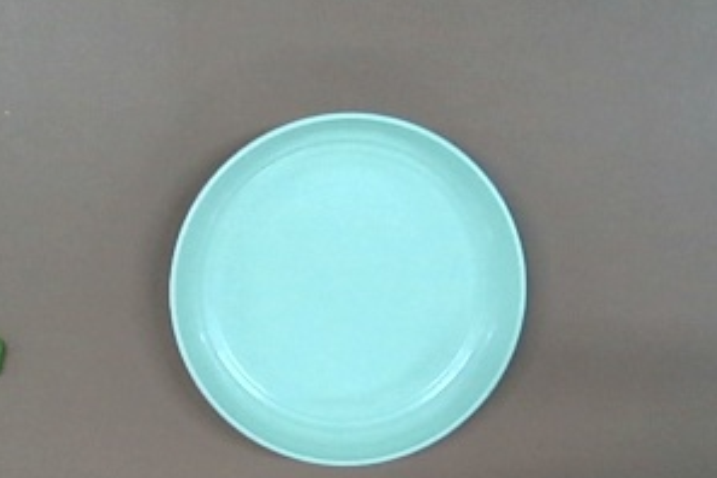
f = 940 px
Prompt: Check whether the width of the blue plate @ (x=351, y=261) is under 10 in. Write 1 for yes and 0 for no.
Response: 1

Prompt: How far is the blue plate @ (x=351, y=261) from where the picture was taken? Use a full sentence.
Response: Seen from the camera, the blue plate @ (x=351, y=261) lies at a depth of 536 mm.

